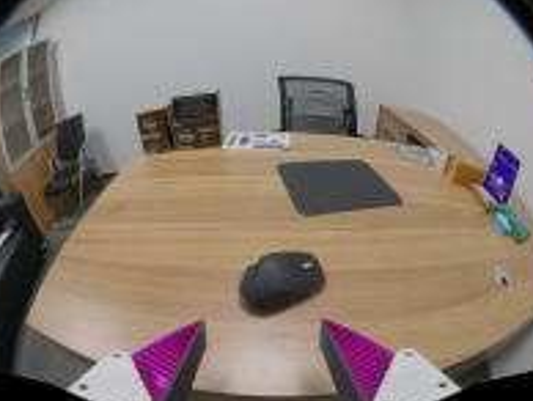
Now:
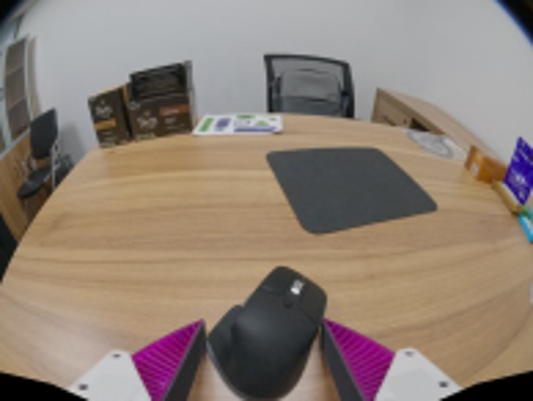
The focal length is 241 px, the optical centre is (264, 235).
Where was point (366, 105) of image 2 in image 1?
[369, 121]
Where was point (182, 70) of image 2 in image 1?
[214, 98]
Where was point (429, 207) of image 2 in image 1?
[395, 202]
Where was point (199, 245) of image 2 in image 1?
[232, 220]
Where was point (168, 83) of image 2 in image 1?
[203, 108]
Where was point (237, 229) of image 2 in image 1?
[256, 211]
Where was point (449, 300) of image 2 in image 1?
[399, 260]
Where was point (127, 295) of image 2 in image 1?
[185, 247]
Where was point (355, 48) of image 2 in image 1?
[362, 66]
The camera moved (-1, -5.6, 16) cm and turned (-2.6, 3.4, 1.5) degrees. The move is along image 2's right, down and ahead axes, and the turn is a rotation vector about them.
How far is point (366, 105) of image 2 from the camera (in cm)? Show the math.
In image 1: (369, 121)
Lens distortion: too large to triangulate
Estimated depth: about 152.8 cm
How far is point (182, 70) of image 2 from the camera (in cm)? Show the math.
In image 1: (214, 98)
Lens distortion: too large to triangulate
Estimated depth: about 39.0 cm
